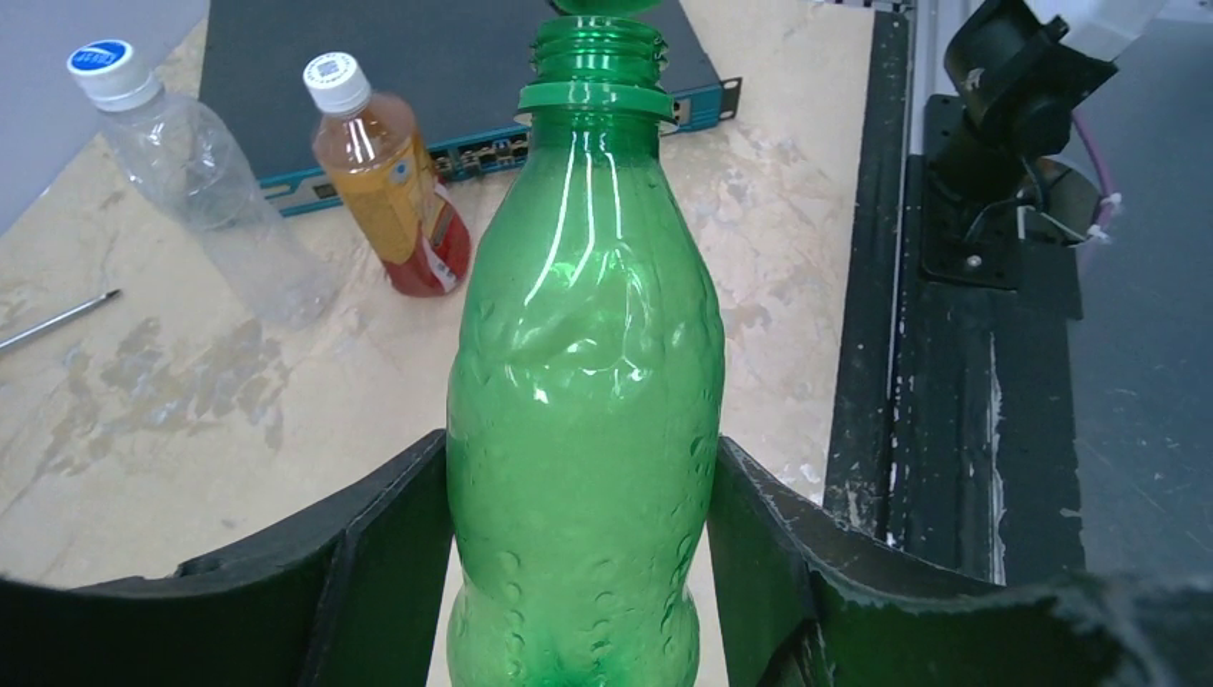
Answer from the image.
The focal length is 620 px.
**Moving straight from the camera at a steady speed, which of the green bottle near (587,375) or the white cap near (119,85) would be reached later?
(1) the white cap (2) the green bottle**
(1)

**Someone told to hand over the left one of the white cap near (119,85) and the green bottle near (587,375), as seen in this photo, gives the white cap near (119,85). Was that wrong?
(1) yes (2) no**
(2)

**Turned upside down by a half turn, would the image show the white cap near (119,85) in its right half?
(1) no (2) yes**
(2)

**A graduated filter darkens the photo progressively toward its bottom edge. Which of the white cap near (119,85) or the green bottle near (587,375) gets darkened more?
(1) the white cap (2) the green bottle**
(2)

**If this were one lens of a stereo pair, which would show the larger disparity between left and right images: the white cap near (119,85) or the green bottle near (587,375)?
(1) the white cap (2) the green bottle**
(2)

